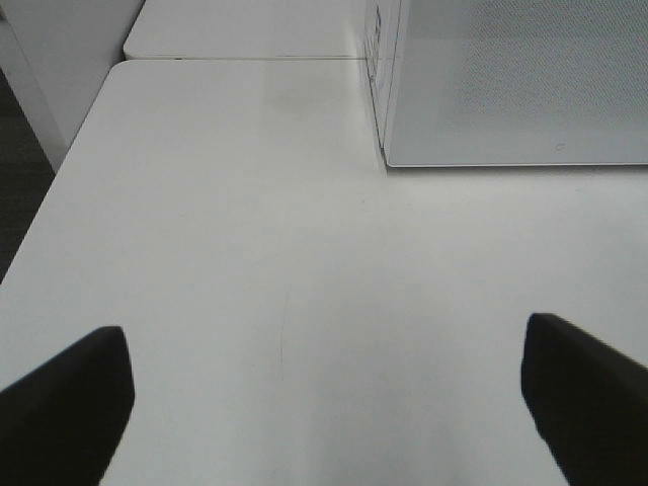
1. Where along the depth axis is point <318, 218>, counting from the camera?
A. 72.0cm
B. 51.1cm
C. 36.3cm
B
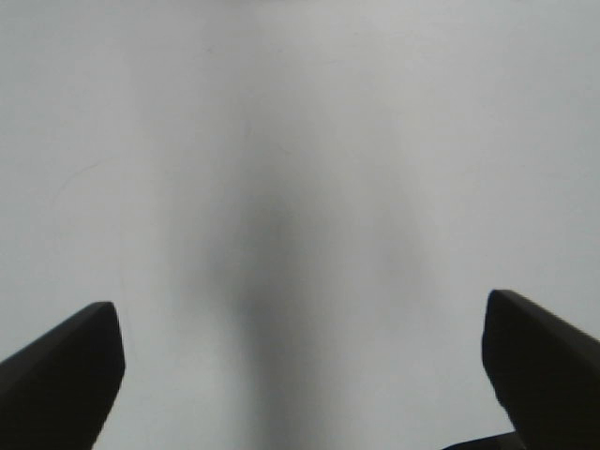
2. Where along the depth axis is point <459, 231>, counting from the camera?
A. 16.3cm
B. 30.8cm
B
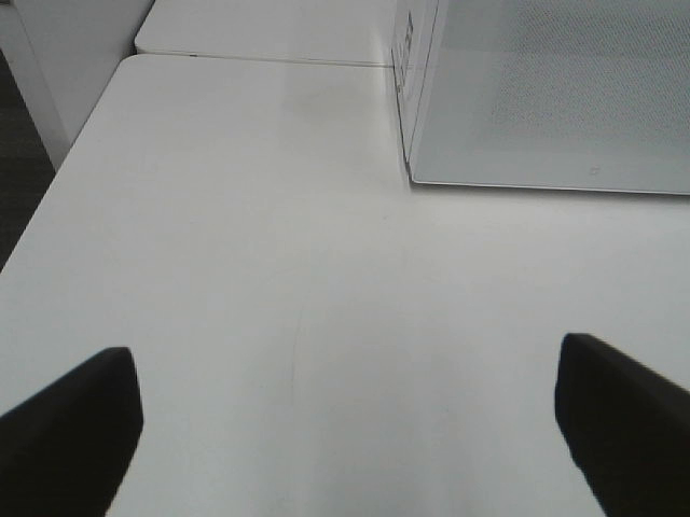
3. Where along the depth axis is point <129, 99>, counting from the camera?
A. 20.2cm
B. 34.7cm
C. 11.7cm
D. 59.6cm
D
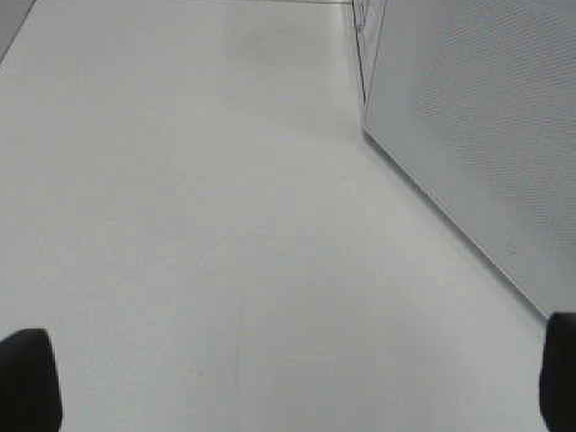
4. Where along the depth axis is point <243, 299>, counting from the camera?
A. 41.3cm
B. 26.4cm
A
